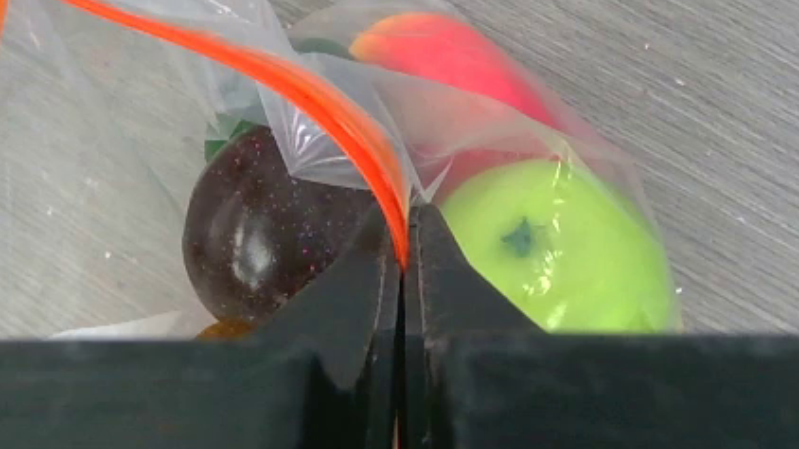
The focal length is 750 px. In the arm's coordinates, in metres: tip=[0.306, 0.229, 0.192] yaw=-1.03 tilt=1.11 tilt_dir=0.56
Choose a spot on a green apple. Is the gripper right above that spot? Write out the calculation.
Green apple: pixel (548, 233)
Spot straight below the gripper: (403, 219)
Error right in the picture: about 0.036 m
Error up in the picture: about 0.003 m
Picture right, in the arm's axes = (cos(yaw), sin(yaw)) = (cos(-1.03), sin(-1.03)) = (0.515, -0.857)
Picture up, in the arm's axes = (-sin(yaw), cos(yaw)) = (0.857, 0.515)
Move = error right * picture right + error up * picture up = 0.036 * (0.515, -0.857) + 0.003 * (0.857, 0.515) = (0.021, -0.029) m
New position = tip + move = (0.306, 0.229) + (0.021, -0.029) = (0.327, 0.200) m
Distance to move = sqrt(0.021^2 + (-0.029)^2) = 0.036 m
Lined up (within 0.02 m)? 0.036 >= 0.02, so no
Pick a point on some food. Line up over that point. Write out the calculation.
Food: pixel (266, 230)
Spot straight below the gripper: (403, 219)
Error right in the picture: about -0.039 m
Error up in the picture: about 0.003 m
Picture right, in the arm's axes = (cos(yaw), sin(yaw)) = (cos(-1.03), sin(-1.03)) = (0.515, -0.857)
Picture up, in the arm's axes = (-sin(yaw), cos(yaw)) = (0.857, 0.515)
Move = error right * picture right + error up * picture up = -0.039 * (0.515, -0.857) + 0.003 * (0.857, 0.515) = (-0.018, 0.035) m
New position = tip + move = (0.306, 0.229) + (-0.018, 0.035) = (0.288, 0.264) m
Distance to move = sqrt((-0.018)^2 + 0.035^2) = 0.039 m
Lined up already (within 0.02 m)? 0.039 >= 0.02, so no
